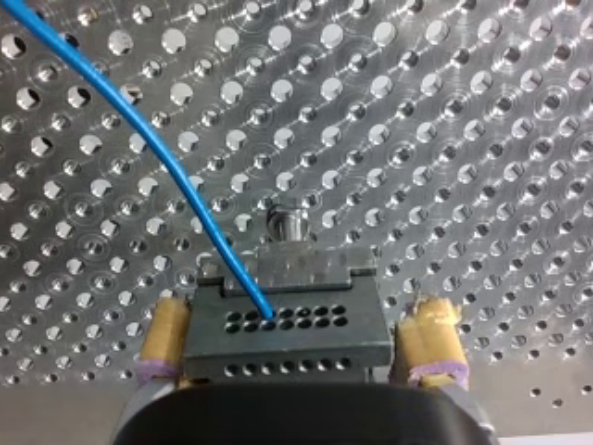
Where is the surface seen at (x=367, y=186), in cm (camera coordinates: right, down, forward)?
(3.2, -1.6, 24.6)

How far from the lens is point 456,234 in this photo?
10.26 inches

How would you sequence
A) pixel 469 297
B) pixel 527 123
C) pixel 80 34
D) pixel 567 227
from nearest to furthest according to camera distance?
pixel 80 34 → pixel 527 123 → pixel 567 227 → pixel 469 297

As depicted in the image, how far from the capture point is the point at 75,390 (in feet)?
0.986

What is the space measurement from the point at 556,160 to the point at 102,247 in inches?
8.10

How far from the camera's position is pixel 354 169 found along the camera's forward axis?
0.242 metres

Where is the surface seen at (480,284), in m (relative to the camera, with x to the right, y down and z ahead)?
(0.091, 0.031, 0.276)

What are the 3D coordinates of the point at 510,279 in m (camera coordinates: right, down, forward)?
(0.105, 0.028, 0.274)

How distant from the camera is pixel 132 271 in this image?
0.264 meters

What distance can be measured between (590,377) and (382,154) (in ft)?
0.609

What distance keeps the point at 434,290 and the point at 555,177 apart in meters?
0.076

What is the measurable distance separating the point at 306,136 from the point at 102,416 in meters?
0.199

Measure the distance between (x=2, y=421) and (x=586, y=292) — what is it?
1.052ft

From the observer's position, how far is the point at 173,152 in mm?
236

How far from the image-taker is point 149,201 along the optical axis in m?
0.246

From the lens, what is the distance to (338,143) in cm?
23.6

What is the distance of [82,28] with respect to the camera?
20.9 cm

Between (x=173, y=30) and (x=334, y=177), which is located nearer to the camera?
(x=173, y=30)

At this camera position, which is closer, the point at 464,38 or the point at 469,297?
the point at 464,38

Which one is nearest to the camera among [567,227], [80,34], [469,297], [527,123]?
[80,34]

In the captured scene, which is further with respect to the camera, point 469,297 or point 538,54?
point 469,297

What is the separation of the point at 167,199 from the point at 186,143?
0.092ft

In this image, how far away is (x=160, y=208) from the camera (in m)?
0.248
